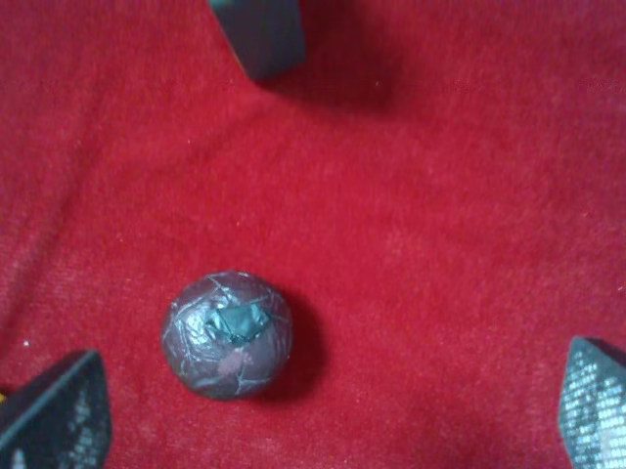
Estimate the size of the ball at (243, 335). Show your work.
Physical span ≈ 5.7 cm
Edge pixels: (161, 335), (291, 335)
Span in the image = 291 − 161 = 130 px
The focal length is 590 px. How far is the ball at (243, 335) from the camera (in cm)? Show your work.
Distance = focal length × physical span ÷ span in the image = 590 × 5.7 ÷ 130 = 25.9 cm
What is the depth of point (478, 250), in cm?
30.1
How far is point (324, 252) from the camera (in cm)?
30.4
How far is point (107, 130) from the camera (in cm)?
31.3
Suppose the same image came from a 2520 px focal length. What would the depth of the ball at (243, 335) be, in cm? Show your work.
Distance = focal length × physical span ÷ span in the image = 2520 × 5.7 ÷ 130 = 110.5 cm
